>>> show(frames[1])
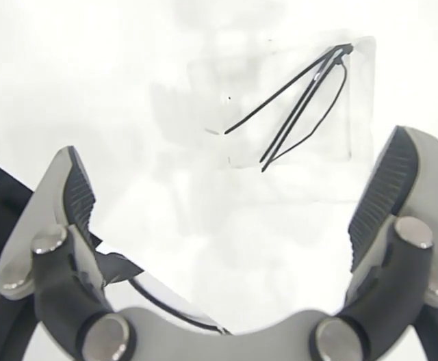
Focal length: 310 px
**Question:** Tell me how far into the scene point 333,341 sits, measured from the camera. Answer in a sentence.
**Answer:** From the lens, point 333,341 is about 6.0 cm away.

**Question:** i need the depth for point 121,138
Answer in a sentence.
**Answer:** The image puts point 121,138 at a depth of 22.7 cm.

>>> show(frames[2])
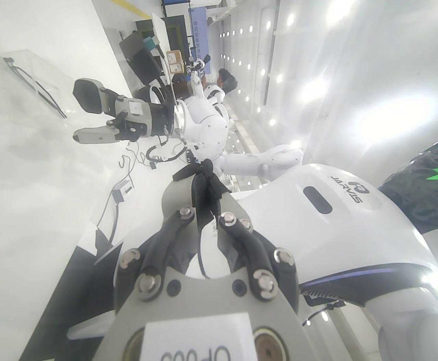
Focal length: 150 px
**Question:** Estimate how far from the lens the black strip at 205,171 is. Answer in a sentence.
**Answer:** From the viewpoint of this photo, the black strip at 205,171 is 12.8 cm away.

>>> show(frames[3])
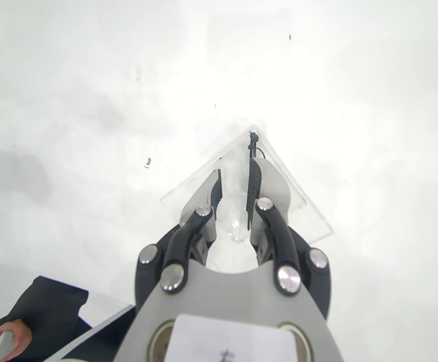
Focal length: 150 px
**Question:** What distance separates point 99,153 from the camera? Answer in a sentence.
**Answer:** The depth of point 99,153 is 16.3 cm.

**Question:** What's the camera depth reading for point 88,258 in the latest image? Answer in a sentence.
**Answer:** The depth of point 88,258 in the latest image is 19.9 cm.

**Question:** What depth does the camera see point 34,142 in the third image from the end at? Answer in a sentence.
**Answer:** In camera coordinates, point 34,142 in the third image from the end has a depth of 24.2 cm.

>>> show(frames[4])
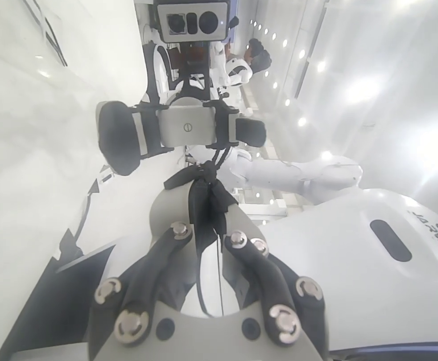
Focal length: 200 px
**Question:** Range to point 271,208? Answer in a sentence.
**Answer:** Seen from the camera, point 271,208 lies at a depth of 445.2 cm.

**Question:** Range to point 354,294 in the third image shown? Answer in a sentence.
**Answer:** The range from the camera to point 354,294 in the third image shown is 15.7 cm.

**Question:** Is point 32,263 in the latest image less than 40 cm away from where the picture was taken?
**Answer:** Yes

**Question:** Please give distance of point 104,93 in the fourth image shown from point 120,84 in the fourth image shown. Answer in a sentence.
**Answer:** In the real scene, point 104,93 in the fourth image shown and point 120,84 in the fourth image shown are separated by 9.0 cm, point to point.

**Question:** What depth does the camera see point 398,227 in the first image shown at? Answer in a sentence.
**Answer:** Point 398,227 in the first image shown has a depth from the camera of 7.9 cm.

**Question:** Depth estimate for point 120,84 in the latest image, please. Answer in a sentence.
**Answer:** Point 120,84 in the latest image is at a depth of 45.2 cm.

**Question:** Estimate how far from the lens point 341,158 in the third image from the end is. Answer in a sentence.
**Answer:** Point 341,158 in the third image from the end has a depth from the camera of 366.7 cm.

